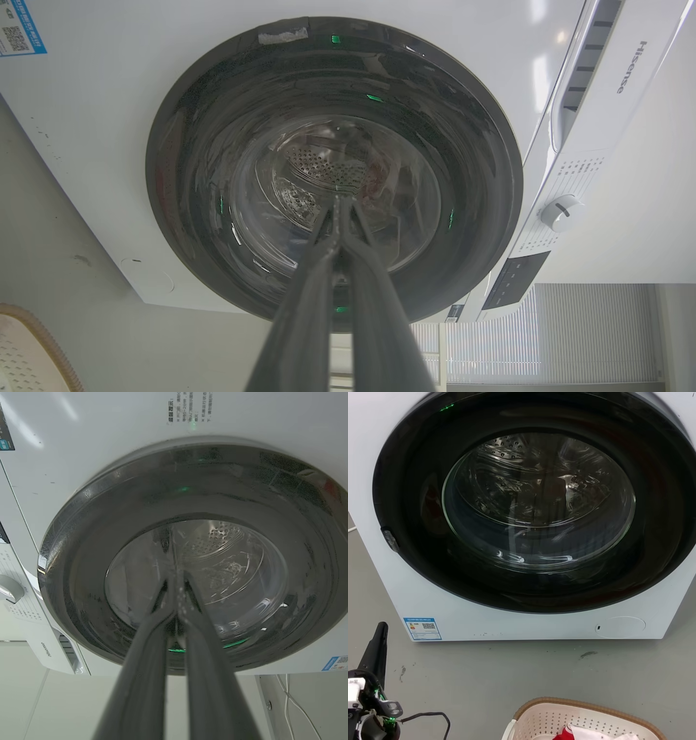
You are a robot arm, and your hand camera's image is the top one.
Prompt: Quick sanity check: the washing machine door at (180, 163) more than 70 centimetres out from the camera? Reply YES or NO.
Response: NO

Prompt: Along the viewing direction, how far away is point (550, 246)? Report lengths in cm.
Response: 45.0 centimetres

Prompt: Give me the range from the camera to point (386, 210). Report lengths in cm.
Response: 43.9 centimetres

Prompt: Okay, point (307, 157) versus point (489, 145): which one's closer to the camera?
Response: point (489, 145)

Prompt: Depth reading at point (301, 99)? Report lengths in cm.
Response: 30.5 centimetres

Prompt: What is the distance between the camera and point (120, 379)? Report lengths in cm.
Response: 55.1 centimetres

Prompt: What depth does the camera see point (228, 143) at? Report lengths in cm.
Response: 33.3 centimetres

